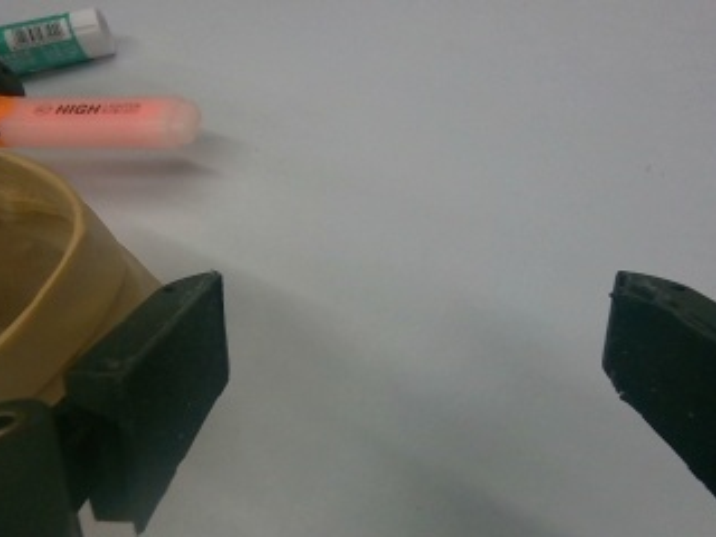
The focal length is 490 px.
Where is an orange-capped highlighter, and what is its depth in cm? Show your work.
Location: (36, 121)
Edges: (74, 146), (75, 96)
Apparent size = √((75 - 74)² + (146 - 96)²) = 50 px
Physical size ≈ 2.1 cm
Distance from the camera = focal length × physical size / apparent size = 490 × 2.1 / 50 = 20.6 cm
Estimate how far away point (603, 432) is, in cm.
14.9
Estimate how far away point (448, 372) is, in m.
0.163
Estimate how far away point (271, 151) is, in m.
0.230
